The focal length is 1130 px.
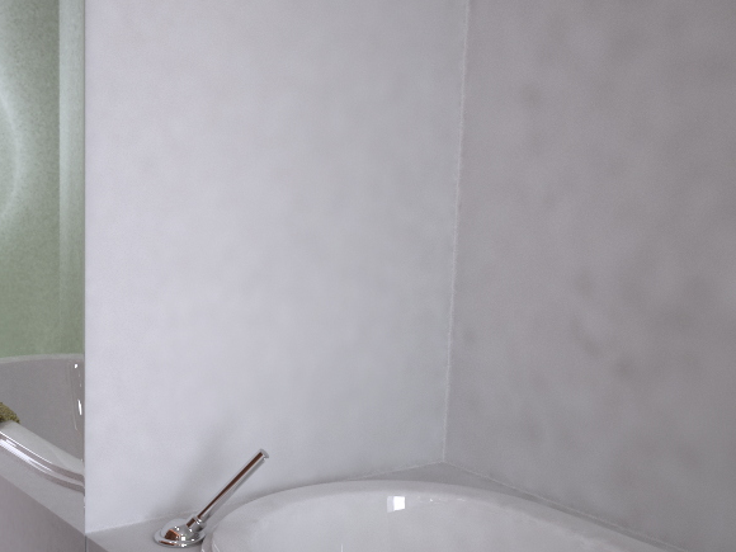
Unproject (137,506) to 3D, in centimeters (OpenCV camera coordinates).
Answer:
(-51, 51, 244)

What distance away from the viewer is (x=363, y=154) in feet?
8.91

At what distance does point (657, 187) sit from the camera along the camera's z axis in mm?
2455

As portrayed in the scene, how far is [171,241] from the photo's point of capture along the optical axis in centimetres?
241

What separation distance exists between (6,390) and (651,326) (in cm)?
137

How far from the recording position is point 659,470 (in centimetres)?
249

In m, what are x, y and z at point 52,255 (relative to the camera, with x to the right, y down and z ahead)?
(-0.63, -0.04, 2.22)

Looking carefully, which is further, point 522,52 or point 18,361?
point 522,52

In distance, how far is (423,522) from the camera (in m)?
2.65

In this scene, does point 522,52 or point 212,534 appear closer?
point 212,534

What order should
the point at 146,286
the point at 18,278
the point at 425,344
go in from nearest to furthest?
the point at 18,278, the point at 146,286, the point at 425,344

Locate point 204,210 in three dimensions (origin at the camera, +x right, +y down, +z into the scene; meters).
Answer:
(-0.36, -0.14, 2.45)

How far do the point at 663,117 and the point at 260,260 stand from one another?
0.93m

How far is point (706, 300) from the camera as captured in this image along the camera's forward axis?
2378 millimetres

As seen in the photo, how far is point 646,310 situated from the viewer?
249 cm

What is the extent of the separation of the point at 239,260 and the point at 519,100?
2.60 ft

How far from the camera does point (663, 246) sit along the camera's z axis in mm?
2453

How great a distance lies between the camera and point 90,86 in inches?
88.6

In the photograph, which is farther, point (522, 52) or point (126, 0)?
point (522, 52)

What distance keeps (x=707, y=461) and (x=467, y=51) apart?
3.82 ft

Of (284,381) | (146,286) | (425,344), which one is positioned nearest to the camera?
(146,286)

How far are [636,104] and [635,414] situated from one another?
68 centimetres

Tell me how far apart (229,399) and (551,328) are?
30.9 inches
